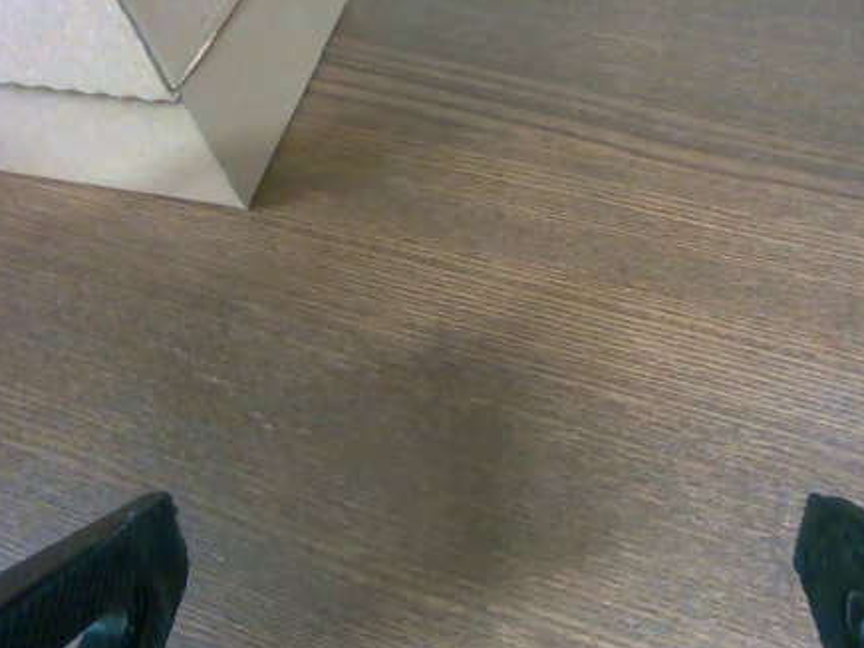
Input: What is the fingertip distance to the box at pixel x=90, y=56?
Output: 18.5 cm.
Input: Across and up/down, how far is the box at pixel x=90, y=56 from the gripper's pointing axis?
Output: 12.1 cm left, then 5.5 cm up.
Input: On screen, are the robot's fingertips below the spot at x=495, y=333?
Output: Yes.
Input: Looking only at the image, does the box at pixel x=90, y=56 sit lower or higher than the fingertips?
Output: Higher.
